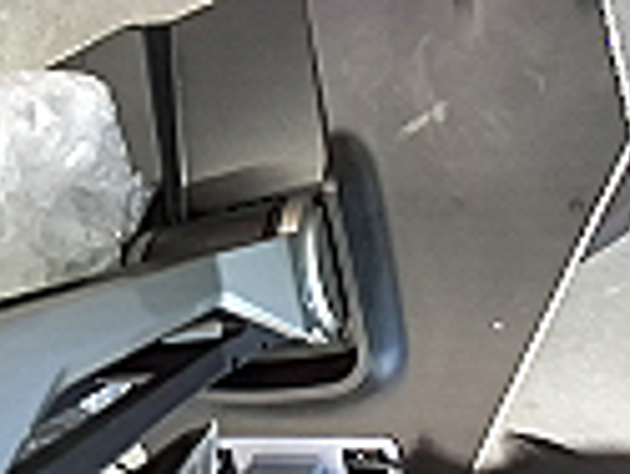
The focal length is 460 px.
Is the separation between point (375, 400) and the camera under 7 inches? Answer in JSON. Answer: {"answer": false}
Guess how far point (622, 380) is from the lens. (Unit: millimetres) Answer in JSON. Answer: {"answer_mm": 623}
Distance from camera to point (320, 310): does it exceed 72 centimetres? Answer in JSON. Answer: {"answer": false}
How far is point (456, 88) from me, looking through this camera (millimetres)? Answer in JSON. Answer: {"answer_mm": 378}
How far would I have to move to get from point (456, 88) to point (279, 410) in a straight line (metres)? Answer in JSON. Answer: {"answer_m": 0.321}
